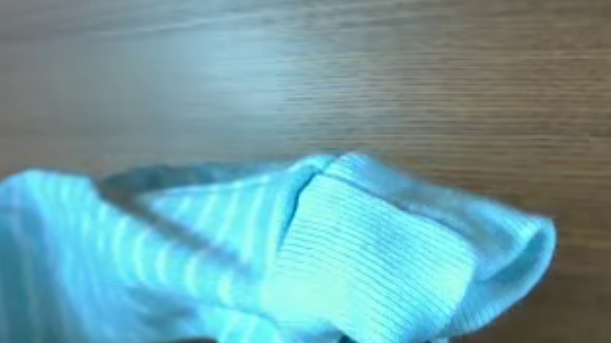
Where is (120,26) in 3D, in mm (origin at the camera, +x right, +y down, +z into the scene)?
(-94, -76, 338)

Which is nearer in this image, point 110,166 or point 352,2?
point 352,2

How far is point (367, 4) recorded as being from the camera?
275 millimetres

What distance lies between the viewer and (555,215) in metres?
0.244

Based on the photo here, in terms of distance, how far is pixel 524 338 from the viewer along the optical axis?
254mm

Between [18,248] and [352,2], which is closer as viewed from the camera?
[18,248]

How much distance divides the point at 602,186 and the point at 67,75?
0.276 meters

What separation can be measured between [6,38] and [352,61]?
21.1 centimetres

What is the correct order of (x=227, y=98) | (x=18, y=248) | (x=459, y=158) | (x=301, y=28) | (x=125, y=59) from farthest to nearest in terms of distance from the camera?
(x=125, y=59)
(x=227, y=98)
(x=301, y=28)
(x=459, y=158)
(x=18, y=248)

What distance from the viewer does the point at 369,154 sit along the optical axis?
27.9cm

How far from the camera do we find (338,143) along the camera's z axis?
0.286 metres

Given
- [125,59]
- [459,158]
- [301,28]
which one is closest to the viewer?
[459,158]

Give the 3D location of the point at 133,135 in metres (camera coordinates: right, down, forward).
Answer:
(-0.086, -0.019, 0.338)

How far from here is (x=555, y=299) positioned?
0.247 meters

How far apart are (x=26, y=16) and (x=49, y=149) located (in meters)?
0.075

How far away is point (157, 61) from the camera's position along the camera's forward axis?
32.9 cm

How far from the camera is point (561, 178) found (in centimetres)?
24.2

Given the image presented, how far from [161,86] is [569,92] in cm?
19.7

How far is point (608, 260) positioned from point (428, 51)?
11.2 cm

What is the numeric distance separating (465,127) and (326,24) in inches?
3.11

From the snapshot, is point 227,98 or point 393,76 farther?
point 227,98

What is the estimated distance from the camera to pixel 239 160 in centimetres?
31.0

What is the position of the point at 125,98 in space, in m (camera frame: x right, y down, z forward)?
(-0.090, -0.038, 0.339)
